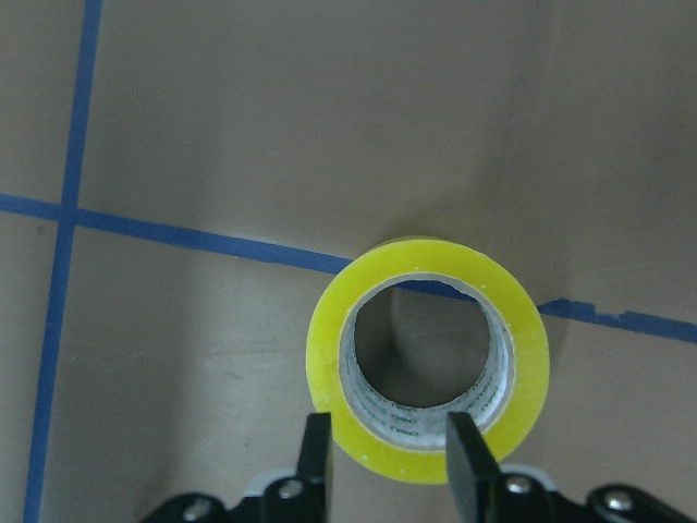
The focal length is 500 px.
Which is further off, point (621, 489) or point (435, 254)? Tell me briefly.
That's point (435, 254).

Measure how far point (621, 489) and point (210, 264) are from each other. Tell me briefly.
It comes to 9.0 inches.

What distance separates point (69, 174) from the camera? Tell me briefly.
It's 11.3 inches away.

